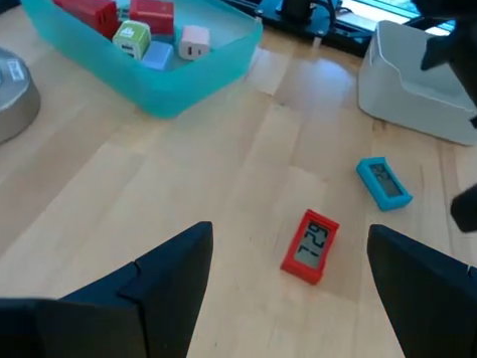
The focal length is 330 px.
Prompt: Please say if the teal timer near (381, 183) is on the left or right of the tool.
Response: right

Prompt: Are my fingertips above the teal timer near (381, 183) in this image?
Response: no

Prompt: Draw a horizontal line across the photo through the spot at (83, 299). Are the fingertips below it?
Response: no

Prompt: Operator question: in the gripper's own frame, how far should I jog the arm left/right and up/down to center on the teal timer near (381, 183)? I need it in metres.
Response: 0.126m to the right; 0.071m down

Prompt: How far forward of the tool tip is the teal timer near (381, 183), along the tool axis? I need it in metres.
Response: 0.242m

